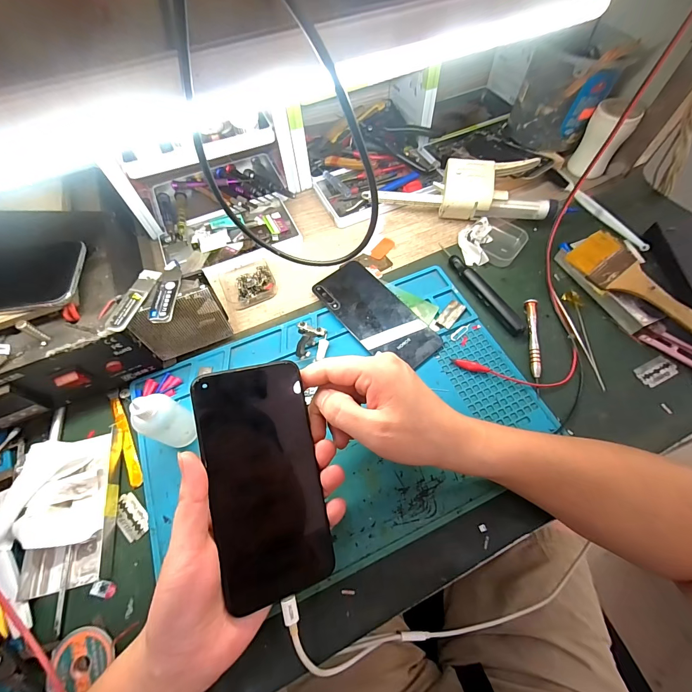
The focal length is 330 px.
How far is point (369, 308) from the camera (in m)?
0.378
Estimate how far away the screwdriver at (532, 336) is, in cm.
35.4
